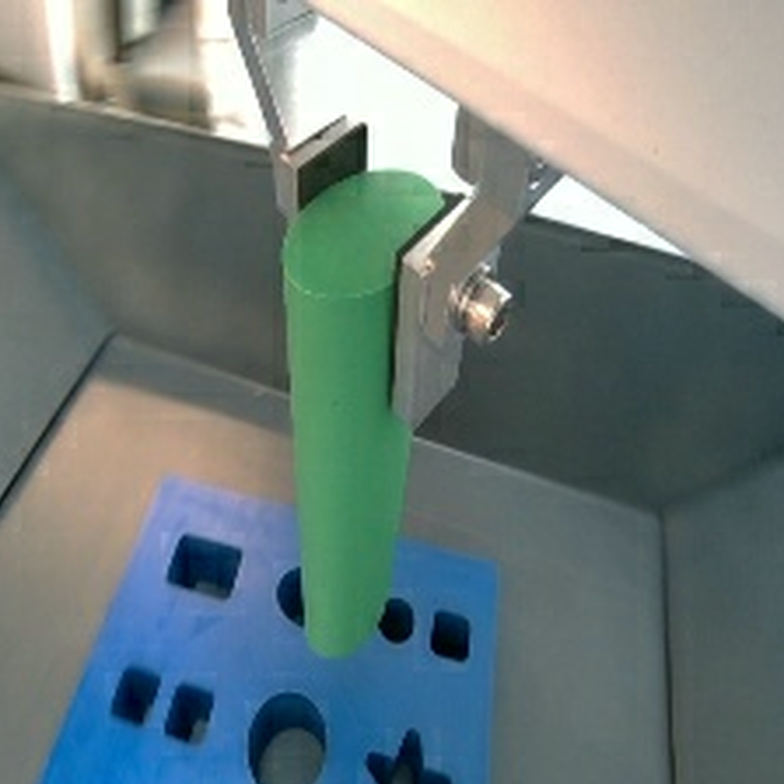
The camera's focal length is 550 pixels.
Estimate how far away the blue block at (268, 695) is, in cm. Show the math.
Actual span ≈ 23.4 cm
Edges: (77, 687), (493, 706)
Apparent span = √((493 - 77)² + (706 - 687)²) = 416 px
Distance from the camera = focal length · actual span / apparent span = 550 · 23.4 / 416 = 30.9 cm
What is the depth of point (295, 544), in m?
0.352
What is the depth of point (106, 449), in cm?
44.6
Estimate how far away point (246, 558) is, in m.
0.346
